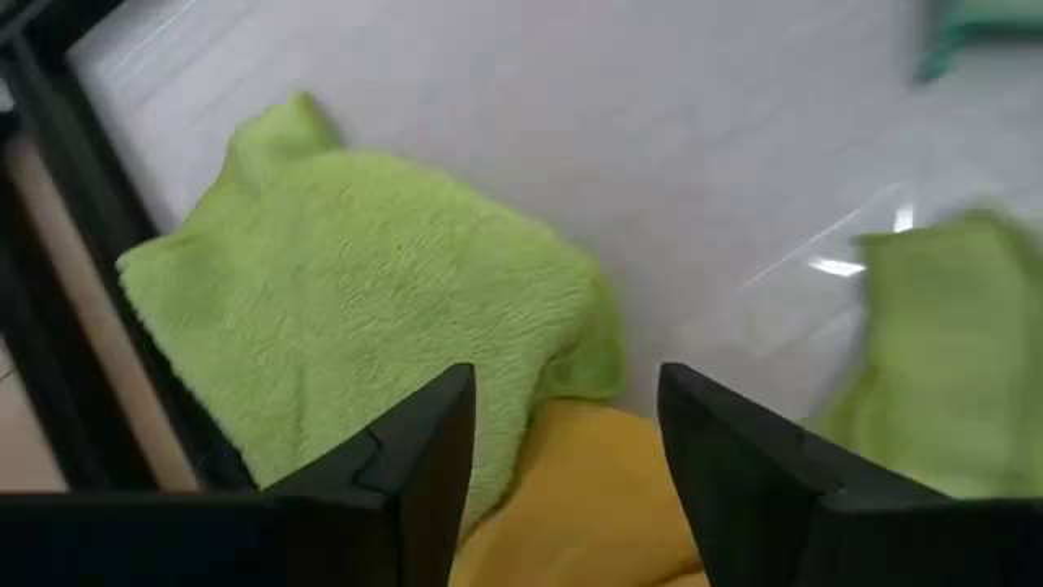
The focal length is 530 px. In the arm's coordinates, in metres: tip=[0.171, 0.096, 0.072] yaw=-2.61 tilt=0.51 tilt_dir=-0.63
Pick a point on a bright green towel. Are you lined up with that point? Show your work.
Bright green towel: at (360, 310)
Going straight down, the gripper lands at: (601, 378)
Error right in the picture ~ -0.077 m
Error up in the picture ~ 0.022 m
Picture right, in the arm's axes = (cos(yaw), sin(yaw)) = (cos(-2.61), sin(-2.61)) = (-0.862, -0.507)
Picture up, in the arm's axes = (-sin(yaw), cos(yaw)) = (0.507, -0.862)
Move = error right * picture right + error up * picture up = -0.077 * (-0.862, -0.507) + 0.022 * (0.507, -0.862) = (0.078, 0.020) m
Goal = tip + move = (0.171, 0.096) + (0.078, 0.020) = (0.249, 0.116) m
Distance to move = sqrt(0.078**2 + 0.020**2) = 0.081 m
Lined up (within 0.02 m)? 0.081 >= 0.02, so no
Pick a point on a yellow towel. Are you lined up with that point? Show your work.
Yellow towel: at (595, 499)
Going straight down, the gripper lands at: (601, 378)
Error right in the picture ~ -0.002 m
Error up in the picture ~ -0.036 m
Picture right, in the arm's axes = (cos(yaw), sin(yaw)) = (cos(-2.61), sin(-2.61)) = (-0.862, -0.507)
Picture up, in the arm's axes = (-sin(yaw), cos(yaw)) = (0.507, -0.862)
Move = error right * picture right + error up * picture up = -0.002 * (-0.862, -0.507) + (-0.036) * (0.507, -0.862) = (-0.017, 0.032) m
Goal = tip + move = (0.171, 0.096) + (-0.017, 0.032) = (0.154, 0.128) m
Distance to move = sqrt((-0.017)**2 + 0.032**2) = 0.036 m
Lined up (within 0.02 m)? 0.036 >= 0.02, so no
